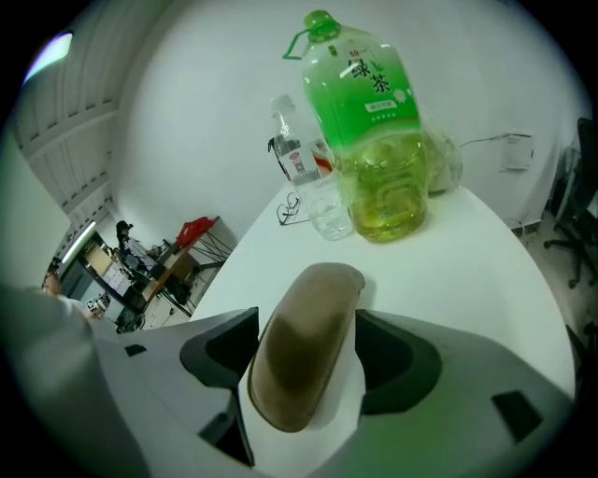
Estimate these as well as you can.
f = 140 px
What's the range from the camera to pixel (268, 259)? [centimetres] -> Roughly 29.8 centimetres.
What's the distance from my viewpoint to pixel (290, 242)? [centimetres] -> Roughly 30.7 centimetres.
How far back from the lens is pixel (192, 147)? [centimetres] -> Roughly 85.6 centimetres.
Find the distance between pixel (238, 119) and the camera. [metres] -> Roughly 0.695 metres.
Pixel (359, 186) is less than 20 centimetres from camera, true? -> Yes.
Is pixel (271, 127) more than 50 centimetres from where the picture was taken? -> Yes.
